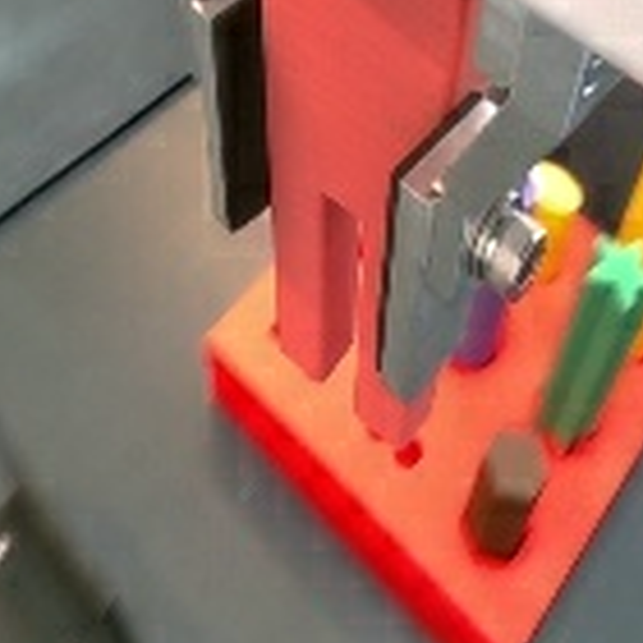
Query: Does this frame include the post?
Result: yes
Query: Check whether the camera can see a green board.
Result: no
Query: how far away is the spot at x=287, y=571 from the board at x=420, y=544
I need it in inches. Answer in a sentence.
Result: The Euclidean distance from the board at x=420, y=544 to the spot at x=287, y=571 measures 3.5 inches.
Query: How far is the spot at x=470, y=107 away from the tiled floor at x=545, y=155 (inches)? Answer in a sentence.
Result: I can't find the tiled floor in this picture.
